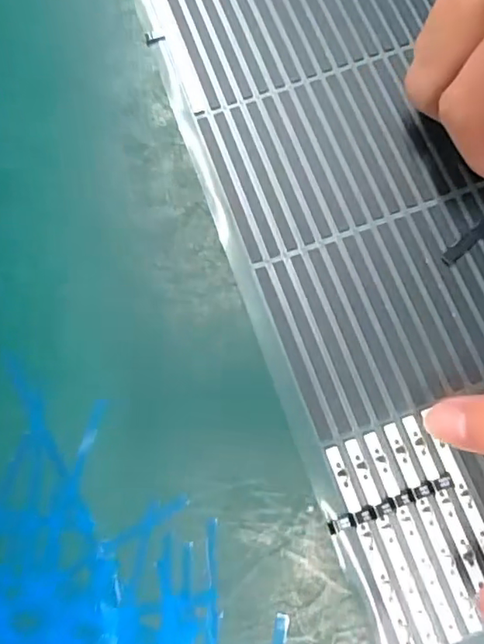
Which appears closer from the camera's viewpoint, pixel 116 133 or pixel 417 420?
pixel 417 420

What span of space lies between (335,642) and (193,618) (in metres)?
0.041

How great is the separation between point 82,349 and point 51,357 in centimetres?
1.0

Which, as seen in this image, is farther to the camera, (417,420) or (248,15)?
(248,15)

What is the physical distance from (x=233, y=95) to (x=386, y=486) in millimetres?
148

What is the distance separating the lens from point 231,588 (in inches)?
6.71

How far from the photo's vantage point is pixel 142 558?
0.570 feet

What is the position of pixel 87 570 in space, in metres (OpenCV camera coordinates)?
(-0.046, 0.073, 0.172)

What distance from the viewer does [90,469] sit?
177 millimetres

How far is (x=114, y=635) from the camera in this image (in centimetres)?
16.9

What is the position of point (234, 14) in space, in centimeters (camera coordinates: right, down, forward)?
(-0.3, -12.5, 21.1)

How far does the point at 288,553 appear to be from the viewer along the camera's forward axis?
0.171m

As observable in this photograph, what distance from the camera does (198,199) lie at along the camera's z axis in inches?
7.71

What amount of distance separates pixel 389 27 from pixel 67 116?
13.1 cm

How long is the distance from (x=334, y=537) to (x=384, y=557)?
0.050 ft

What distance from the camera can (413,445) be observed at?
0.574 ft

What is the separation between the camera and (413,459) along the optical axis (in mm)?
174

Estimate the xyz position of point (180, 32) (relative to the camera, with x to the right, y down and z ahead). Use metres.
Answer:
(-0.025, -0.116, 0.210)

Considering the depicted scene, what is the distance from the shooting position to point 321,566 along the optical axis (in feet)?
0.561

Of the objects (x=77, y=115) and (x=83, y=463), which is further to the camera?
(x=77, y=115)
